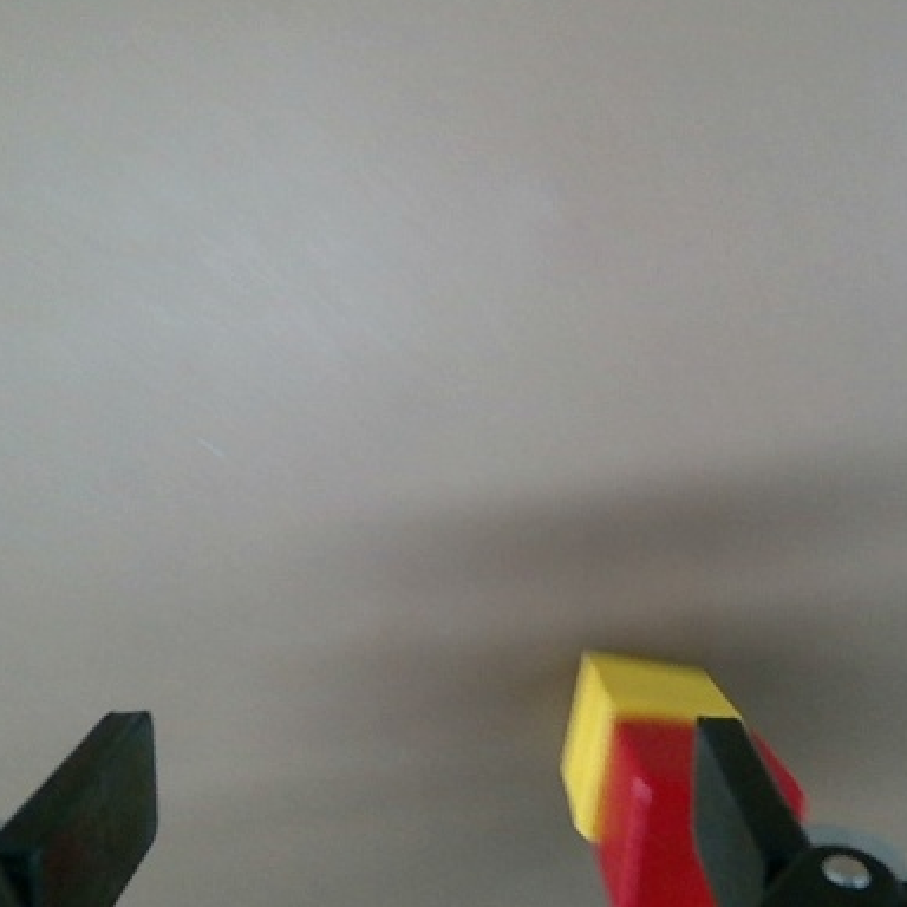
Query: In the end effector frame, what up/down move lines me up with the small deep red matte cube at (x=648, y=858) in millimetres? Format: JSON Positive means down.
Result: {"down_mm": 78}
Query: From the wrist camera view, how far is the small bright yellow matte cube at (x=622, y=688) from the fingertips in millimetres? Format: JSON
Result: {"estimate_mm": 172}
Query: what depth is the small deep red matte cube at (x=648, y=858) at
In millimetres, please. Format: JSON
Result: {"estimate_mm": 257}
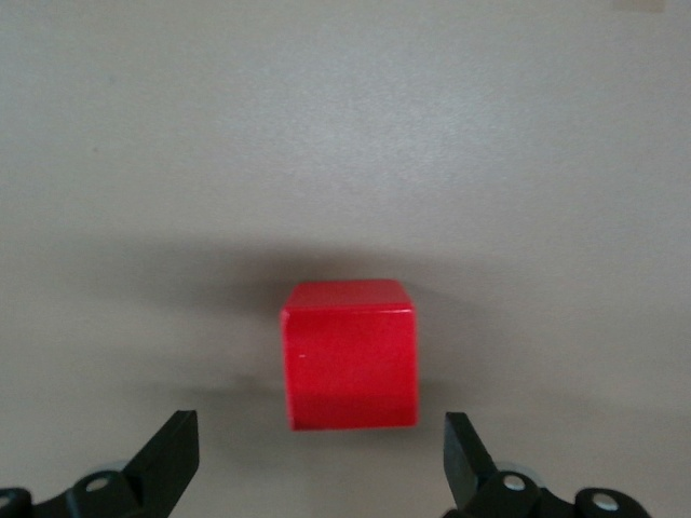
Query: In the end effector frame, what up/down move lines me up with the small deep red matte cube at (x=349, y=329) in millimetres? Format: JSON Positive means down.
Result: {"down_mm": -42}
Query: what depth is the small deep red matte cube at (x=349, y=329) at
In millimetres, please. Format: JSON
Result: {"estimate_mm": 142}
